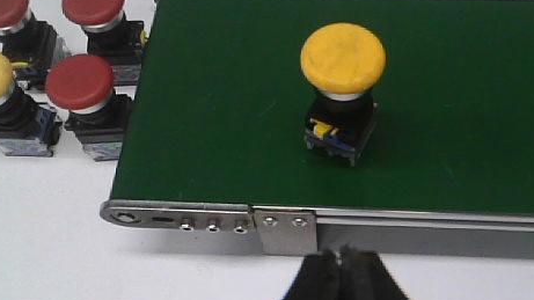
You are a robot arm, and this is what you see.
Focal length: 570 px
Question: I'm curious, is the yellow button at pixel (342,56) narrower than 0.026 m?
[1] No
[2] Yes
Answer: 1

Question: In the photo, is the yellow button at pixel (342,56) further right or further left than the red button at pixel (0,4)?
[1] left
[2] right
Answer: 2

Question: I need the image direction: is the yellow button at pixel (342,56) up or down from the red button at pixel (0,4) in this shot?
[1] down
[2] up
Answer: 1

